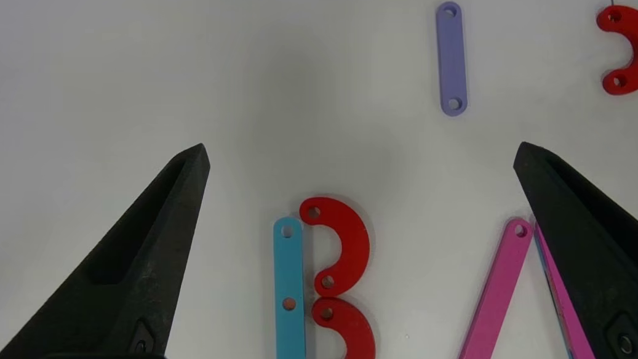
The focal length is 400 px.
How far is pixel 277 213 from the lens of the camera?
295mm

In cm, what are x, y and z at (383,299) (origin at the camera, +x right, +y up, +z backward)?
(4.7, -8.6, -28.4)

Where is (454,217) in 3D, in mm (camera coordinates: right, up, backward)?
(99, -27, -287)

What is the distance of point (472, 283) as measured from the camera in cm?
28.2

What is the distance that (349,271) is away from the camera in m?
0.282

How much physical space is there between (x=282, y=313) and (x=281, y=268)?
0.100 ft

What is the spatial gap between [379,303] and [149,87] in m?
0.239

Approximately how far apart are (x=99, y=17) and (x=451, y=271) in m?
0.336

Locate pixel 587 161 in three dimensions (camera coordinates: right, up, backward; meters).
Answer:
(0.200, 0.014, -0.286)

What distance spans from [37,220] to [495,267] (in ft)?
1.111

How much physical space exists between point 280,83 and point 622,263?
0.262 meters

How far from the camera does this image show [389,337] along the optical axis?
0.924 feet

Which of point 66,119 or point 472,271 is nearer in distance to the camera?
point 472,271

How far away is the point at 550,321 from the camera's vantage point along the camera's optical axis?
10.87 inches

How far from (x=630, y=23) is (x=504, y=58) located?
0.097 m

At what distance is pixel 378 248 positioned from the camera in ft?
0.945

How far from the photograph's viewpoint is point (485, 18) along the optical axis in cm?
30.0

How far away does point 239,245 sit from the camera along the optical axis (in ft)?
0.965

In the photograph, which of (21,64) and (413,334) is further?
(21,64)

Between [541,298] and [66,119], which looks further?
[66,119]

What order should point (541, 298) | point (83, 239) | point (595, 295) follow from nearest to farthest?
point (595, 295), point (541, 298), point (83, 239)

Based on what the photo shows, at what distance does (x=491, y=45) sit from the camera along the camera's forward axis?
0.298 m

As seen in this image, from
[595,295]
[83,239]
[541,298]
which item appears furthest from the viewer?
[83,239]
